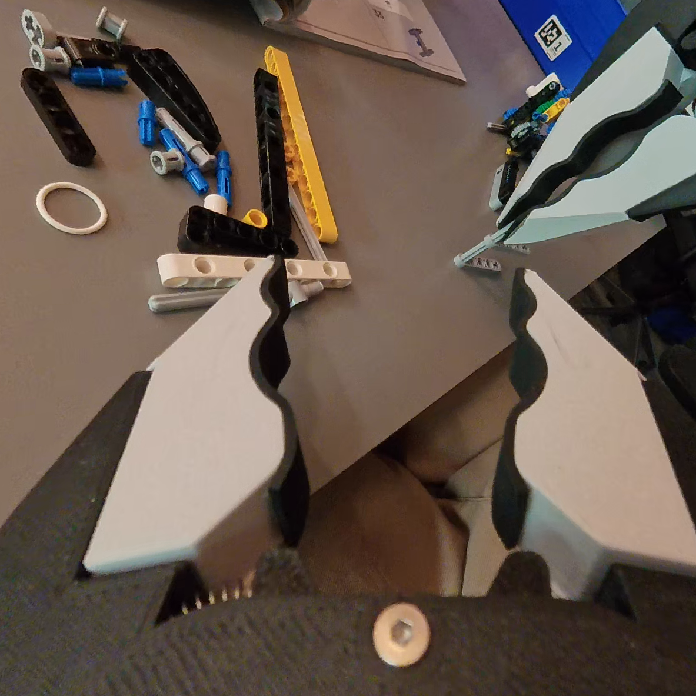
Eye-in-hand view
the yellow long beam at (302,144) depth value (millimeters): 199
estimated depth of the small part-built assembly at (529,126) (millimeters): 356
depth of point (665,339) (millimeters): 2271
